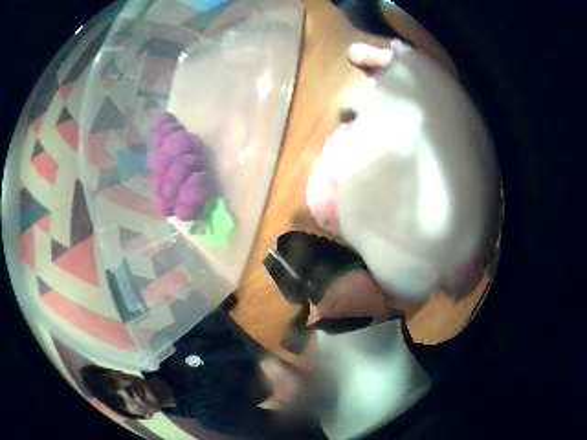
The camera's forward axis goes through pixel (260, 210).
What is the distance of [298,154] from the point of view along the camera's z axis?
106mm

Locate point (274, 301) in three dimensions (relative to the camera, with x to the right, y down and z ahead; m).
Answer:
(0.018, 0.119, 0.165)

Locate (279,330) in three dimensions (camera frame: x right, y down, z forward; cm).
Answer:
(3.0, 18.7, 17.7)

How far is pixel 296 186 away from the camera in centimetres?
11.4

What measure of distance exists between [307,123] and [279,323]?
24.5cm

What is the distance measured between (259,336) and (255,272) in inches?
6.91

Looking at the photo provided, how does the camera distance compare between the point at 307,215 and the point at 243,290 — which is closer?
the point at 307,215

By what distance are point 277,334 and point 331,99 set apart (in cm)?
30.4

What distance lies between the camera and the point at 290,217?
0.124 meters

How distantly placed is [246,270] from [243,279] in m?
0.023

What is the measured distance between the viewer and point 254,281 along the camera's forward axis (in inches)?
6.98

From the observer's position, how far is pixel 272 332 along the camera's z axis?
190 millimetres

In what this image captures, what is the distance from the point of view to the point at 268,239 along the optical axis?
0.477 feet

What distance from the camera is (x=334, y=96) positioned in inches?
2.98

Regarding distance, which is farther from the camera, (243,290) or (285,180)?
(243,290)

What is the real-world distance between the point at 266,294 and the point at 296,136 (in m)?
0.182

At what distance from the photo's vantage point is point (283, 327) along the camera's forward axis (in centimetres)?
16.9

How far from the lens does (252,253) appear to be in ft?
0.544

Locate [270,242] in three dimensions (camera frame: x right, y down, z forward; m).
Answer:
(0.011, 0.034, 0.145)

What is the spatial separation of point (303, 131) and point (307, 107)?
19mm
